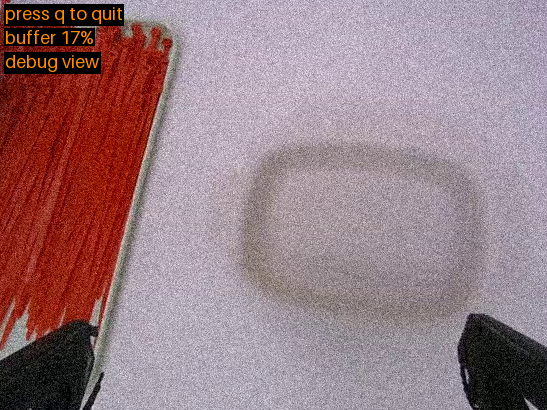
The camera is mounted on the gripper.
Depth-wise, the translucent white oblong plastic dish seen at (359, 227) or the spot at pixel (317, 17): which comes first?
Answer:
The translucent white oblong plastic dish seen at (359, 227).
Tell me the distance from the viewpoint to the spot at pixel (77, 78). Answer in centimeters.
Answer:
39.8 centimeters.
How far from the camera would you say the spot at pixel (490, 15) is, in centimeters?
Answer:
36.0 centimeters.
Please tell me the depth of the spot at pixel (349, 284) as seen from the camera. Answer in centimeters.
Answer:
32.4 centimeters.
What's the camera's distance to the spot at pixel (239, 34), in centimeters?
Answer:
39.5 centimeters.
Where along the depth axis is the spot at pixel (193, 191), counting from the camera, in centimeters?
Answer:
36.4 centimeters.
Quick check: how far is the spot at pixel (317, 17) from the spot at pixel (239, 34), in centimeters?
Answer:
8.0 centimeters.
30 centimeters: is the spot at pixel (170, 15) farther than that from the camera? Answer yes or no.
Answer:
Yes.
